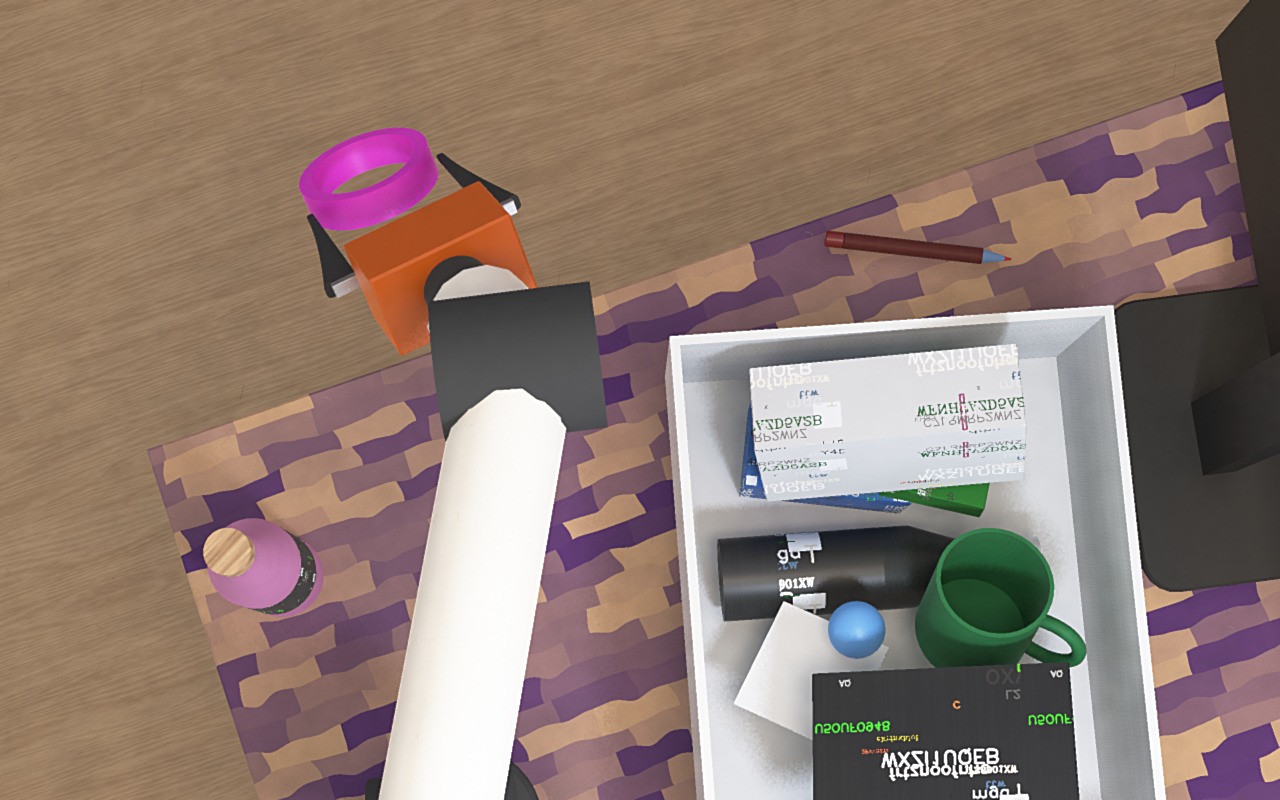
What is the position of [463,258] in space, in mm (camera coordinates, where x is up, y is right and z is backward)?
(87, -109, -1346)

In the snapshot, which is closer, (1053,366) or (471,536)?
(471,536)

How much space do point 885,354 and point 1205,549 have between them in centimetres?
28.3

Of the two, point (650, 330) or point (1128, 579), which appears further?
point (650, 330)

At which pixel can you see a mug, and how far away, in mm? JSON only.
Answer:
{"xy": [992, 601], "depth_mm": 1557}

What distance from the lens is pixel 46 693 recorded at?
2468 millimetres

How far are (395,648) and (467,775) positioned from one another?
0.46 meters

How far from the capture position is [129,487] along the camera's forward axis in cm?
250.4

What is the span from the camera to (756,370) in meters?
1.46

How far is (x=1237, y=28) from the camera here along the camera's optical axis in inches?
58.73

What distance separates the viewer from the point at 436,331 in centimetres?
123.0

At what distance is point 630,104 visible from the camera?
257.5 centimetres

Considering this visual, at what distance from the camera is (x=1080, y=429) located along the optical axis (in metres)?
1.57

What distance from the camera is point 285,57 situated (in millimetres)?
2580

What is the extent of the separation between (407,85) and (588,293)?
1.39 meters

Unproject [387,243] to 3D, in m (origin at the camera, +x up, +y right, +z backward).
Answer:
(0.098, -0.158, -1.370)

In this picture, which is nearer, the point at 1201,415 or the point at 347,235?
the point at 1201,415

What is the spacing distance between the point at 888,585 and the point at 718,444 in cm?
17.0
